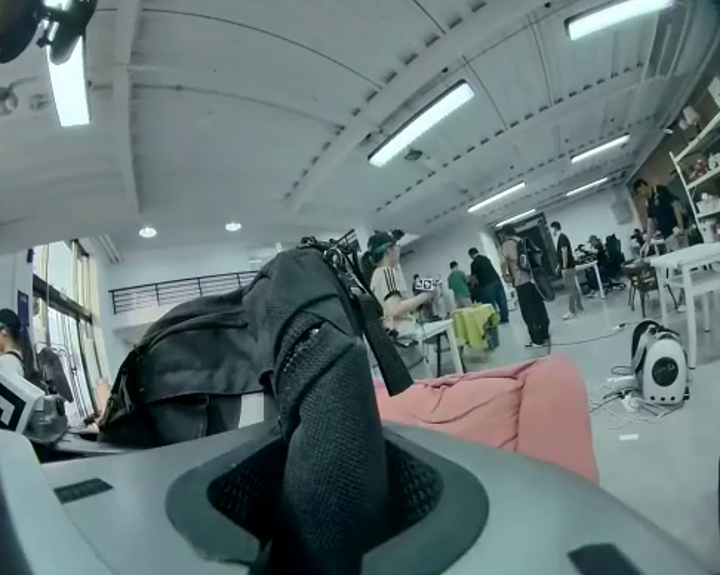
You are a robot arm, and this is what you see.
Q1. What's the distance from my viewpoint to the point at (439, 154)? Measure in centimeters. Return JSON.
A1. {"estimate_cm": 304.1}

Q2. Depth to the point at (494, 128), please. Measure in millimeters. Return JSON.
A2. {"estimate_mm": 2596}

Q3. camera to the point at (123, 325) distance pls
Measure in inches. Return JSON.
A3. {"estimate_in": 197.0}

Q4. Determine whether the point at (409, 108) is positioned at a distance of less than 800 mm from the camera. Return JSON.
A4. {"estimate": false}

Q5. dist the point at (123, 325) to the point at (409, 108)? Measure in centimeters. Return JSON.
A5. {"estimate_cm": 930.2}

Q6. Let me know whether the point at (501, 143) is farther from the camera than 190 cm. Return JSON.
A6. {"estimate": true}

